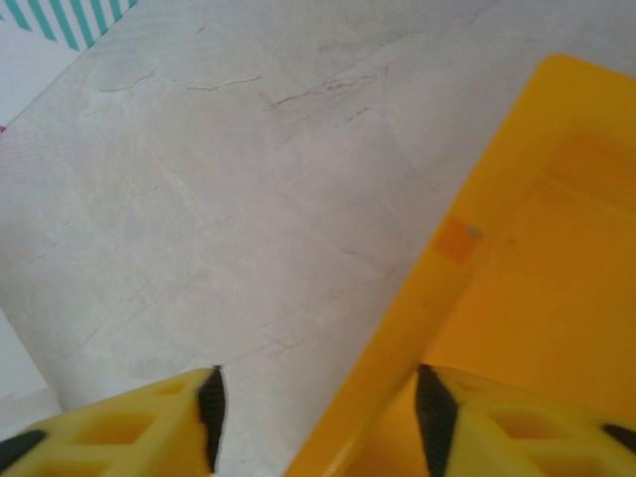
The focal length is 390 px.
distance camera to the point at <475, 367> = 5.6 inches
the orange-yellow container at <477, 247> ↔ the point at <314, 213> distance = 3.9 inches
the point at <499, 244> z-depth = 5.4 inches
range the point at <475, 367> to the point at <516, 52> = 4.4 inches
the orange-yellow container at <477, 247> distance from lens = 3.1 inches
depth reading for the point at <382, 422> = 6.2 inches
